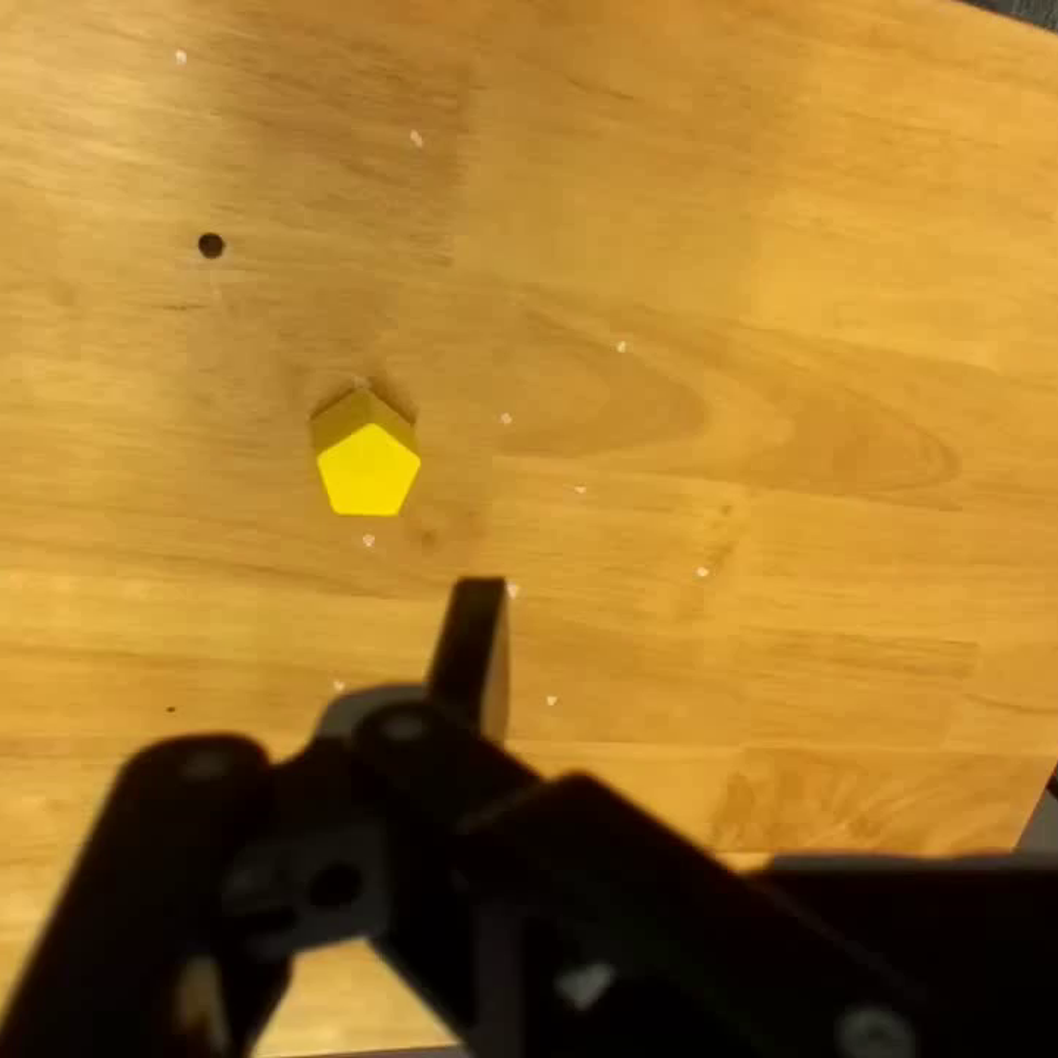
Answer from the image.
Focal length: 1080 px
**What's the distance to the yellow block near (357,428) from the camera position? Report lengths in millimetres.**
Maybe 424 millimetres.

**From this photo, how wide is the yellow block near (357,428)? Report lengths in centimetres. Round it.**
Roughly 4 centimetres.

